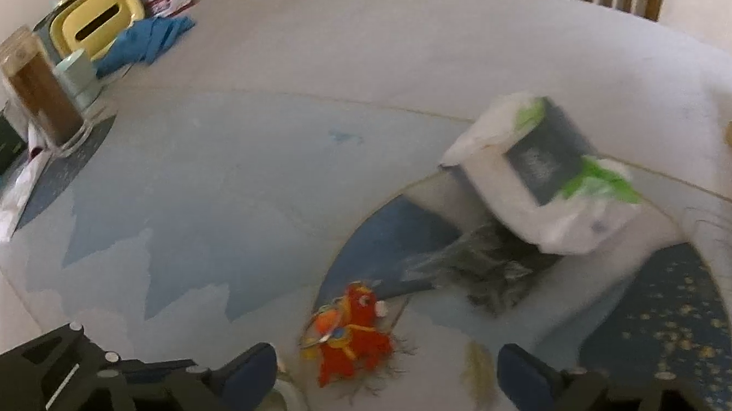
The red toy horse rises 0.6 inches from the table.
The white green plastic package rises 2.7 inches from the table.
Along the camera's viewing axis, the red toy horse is 7.9 inches out.
